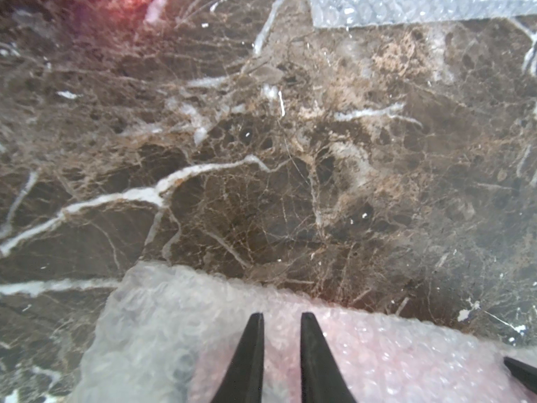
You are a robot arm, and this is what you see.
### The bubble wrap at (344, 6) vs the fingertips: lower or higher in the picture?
higher

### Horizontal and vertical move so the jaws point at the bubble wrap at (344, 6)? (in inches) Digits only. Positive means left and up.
-1.4, 4.6

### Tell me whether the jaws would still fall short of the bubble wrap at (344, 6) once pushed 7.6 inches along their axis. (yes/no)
no

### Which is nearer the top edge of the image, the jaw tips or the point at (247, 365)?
the jaw tips

